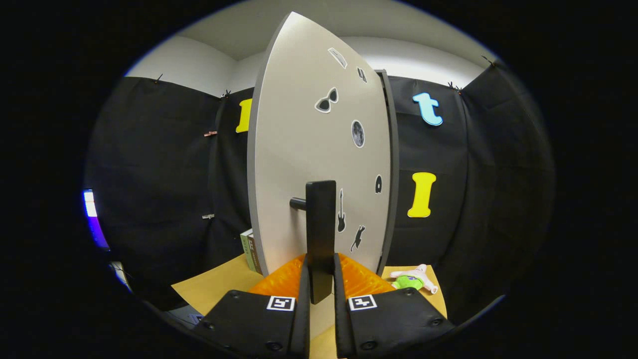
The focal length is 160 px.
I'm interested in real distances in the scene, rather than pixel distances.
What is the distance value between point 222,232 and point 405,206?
1.281 m

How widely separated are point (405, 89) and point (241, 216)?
1439 mm

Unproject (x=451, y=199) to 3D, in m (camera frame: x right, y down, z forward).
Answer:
(0.820, 0.100, 0.809)

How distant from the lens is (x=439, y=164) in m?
0.802

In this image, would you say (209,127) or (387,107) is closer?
(387,107)

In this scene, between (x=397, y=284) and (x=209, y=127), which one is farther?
(x=209, y=127)

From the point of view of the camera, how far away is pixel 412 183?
2.804 ft

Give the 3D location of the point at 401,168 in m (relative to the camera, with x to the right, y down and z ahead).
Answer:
(0.450, -0.117, 0.854)

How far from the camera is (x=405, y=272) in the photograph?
0.487 metres

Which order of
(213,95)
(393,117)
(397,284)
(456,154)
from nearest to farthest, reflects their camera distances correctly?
1. (393,117)
2. (397,284)
3. (456,154)
4. (213,95)

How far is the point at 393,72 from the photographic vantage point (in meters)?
0.773

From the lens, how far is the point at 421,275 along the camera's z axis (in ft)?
1.411

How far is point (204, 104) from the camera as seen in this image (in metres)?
0.848

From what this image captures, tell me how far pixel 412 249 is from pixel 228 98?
6.112 ft

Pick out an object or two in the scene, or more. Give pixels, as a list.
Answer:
- tan wooden worktop (209,289)
- pale grey cabinet door (299,149)

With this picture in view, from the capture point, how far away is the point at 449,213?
82.0 centimetres

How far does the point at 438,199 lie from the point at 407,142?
44.6 cm

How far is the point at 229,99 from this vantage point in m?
0.954
